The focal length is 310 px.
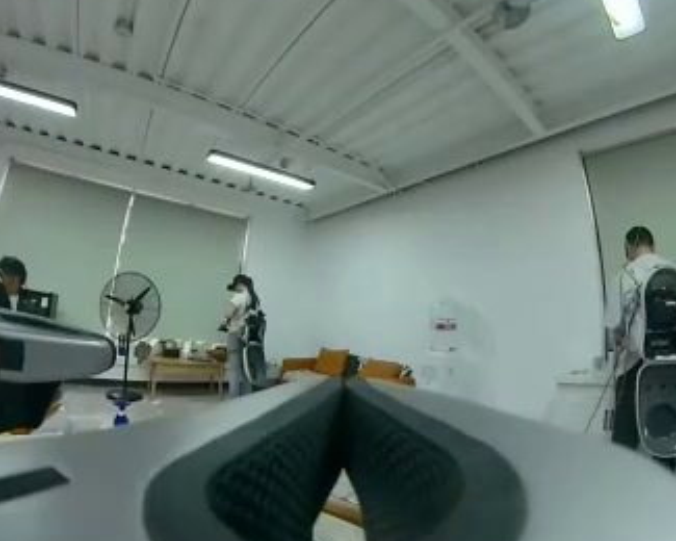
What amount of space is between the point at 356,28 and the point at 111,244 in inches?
149.52

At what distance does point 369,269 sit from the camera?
154.25 inches

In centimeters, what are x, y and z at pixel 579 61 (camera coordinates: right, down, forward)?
(169.6, -141.7, 154.1)

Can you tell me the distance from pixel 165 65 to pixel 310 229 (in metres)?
3.360

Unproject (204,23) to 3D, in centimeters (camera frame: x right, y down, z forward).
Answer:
(-87.6, -153.9, 155.0)

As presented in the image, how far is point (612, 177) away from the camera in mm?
1936

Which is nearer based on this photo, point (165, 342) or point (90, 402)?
point (90, 402)

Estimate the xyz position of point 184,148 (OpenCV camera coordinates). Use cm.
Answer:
(-179.9, -136.6, 324.8)

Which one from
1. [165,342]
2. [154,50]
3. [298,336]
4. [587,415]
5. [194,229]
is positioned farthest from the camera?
[298,336]

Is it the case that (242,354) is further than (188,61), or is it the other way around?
(242,354)

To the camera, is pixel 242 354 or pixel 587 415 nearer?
pixel 587 415

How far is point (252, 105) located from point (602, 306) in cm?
327.2

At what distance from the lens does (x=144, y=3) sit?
133.1 cm

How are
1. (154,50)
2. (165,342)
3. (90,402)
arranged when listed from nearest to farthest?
(154,50), (90,402), (165,342)

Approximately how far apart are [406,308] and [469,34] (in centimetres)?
266.4

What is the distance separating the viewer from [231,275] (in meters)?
4.421

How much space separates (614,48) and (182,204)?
16.238 feet

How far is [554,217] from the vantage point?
2.272 m

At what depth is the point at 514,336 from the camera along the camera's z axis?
2445 mm

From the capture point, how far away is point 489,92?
2046 mm

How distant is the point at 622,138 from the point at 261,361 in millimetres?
4016

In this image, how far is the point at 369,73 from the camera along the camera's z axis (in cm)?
200.0

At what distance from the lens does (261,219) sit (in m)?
4.627
